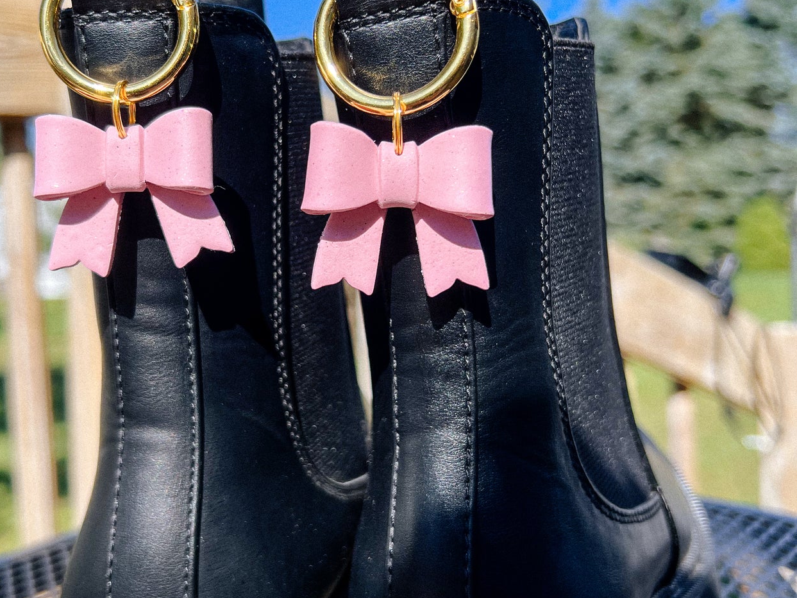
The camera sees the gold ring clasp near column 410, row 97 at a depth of 17.9 cm.
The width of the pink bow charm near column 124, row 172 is 3.5 cm.
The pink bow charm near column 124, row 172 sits 18.5 cm from the camera.
